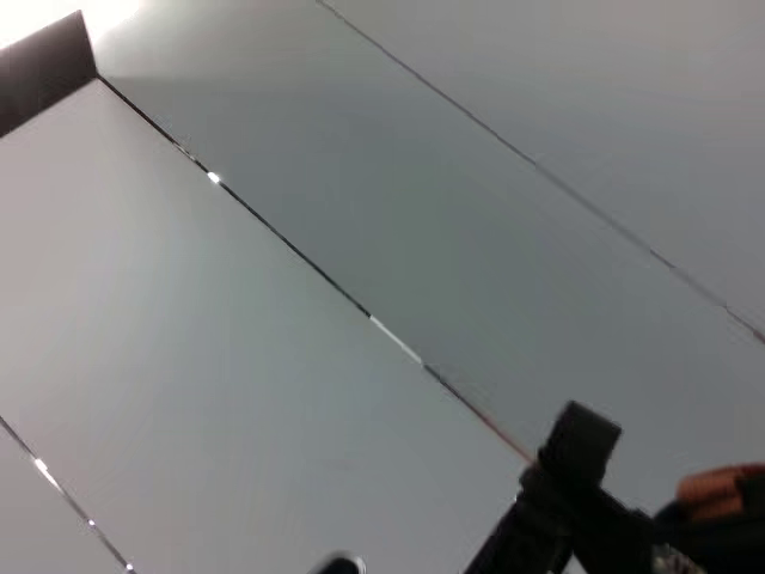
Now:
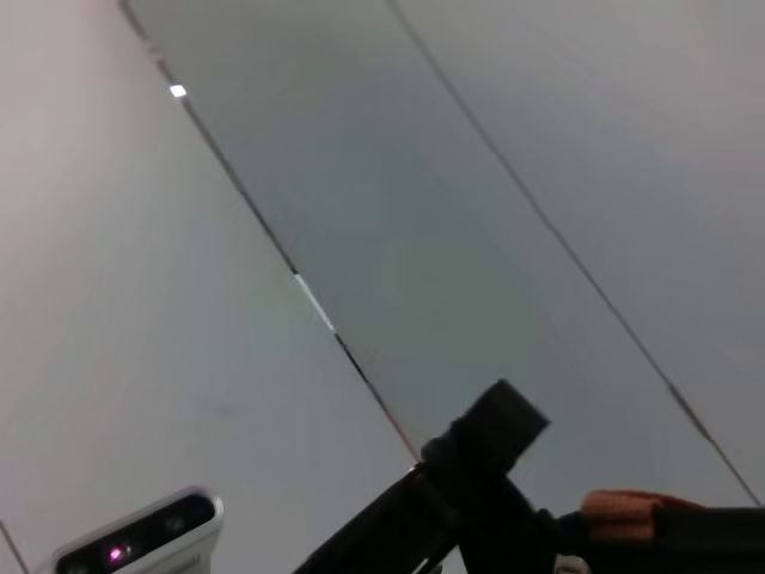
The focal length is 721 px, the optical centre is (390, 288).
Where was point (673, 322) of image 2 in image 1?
[741, 266]
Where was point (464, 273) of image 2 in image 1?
[524, 273]
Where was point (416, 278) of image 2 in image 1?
[480, 289]
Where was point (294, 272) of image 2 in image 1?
[368, 314]
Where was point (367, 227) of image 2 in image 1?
[421, 255]
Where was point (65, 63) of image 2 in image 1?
[111, 184]
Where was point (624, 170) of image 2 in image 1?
[649, 136]
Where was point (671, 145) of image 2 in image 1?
[686, 101]
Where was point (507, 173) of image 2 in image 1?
[538, 170]
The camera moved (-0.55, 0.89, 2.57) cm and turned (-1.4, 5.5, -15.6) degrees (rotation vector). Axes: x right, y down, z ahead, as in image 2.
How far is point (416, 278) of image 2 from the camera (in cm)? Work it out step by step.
In image 1: (480, 289)
Lens distortion: small
Without the rotation = (480, 289) rotated by (1.4, -5.5, 15.6) degrees = (410, 286)
Shift in y = 286 − 278 = 8 px, too small to triangulate
Estimated depth ≈ 75.5 cm
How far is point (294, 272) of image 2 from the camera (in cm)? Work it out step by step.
In image 1: (368, 314)
Lens distortion: small
Without the rotation = (368, 314) rotated by (1.4, -5.5, 15.6) degrees = (295, 280)
Shift in y = 280 − 272 = 8 px, too small to triangulate
Estimated depth ≈ 91.5 cm
